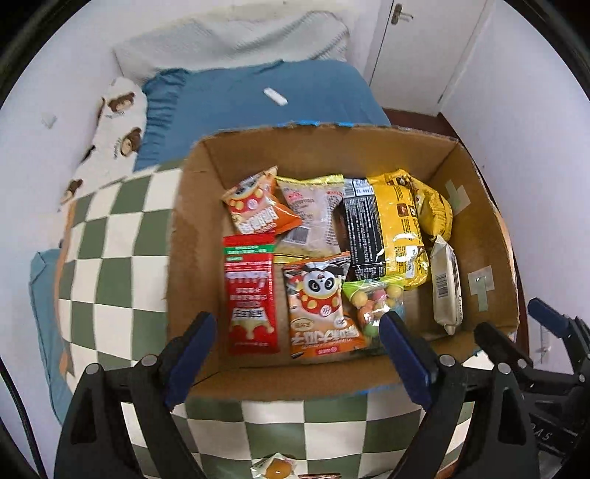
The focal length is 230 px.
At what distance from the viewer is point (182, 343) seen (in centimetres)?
8.2

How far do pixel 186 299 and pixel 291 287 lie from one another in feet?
0.360

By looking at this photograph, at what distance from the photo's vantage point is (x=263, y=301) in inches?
9.06

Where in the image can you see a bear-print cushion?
(118, 122)

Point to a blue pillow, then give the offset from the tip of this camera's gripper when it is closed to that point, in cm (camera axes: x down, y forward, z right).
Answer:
(258,107), offset (-66.2, 72.6, -16.4)

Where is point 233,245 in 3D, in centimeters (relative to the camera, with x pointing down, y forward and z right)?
(-0.4, 24.4, -6.9)

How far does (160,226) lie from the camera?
27.6cm

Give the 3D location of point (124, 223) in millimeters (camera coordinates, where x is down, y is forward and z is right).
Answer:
(-40, 277, -264)

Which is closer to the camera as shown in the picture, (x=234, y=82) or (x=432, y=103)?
(x=234, y=82)

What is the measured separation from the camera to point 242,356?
22.5 centimetres

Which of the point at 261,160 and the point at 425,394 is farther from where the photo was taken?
the point at 261,160

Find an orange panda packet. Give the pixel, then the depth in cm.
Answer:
(321, 306), 22.2 cm

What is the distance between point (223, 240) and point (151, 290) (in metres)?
0.123

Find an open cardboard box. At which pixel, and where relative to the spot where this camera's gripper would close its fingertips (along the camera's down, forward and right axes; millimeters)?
(184, 240), offset (-43, 58, -100)

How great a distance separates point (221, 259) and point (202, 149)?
0.129 meters

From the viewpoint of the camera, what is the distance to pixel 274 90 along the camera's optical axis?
90.1 centimetres

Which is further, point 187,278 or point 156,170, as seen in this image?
point 156,170

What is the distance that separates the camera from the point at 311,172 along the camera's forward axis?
277mm

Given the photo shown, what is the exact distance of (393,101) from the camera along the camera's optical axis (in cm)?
150.2

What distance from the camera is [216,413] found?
216 mm

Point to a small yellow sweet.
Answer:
[277,470]

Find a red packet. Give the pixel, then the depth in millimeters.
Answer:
(251, 295), 232 millimeters

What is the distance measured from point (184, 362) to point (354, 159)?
0.268 metres
